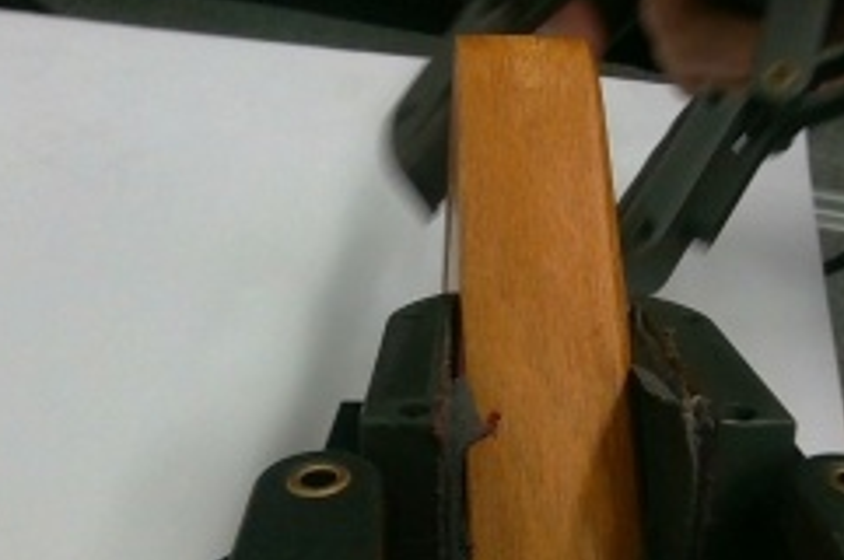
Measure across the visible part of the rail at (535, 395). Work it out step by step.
True size ≈ 1.8 cm
Endpoints: (470, 398), (624, 393)
Size in the image = sqrt((624 - 470)^2 + (398 - 393)^2) = 154 px
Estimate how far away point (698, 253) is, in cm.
35.0
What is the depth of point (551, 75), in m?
0.116
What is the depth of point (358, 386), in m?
0.302
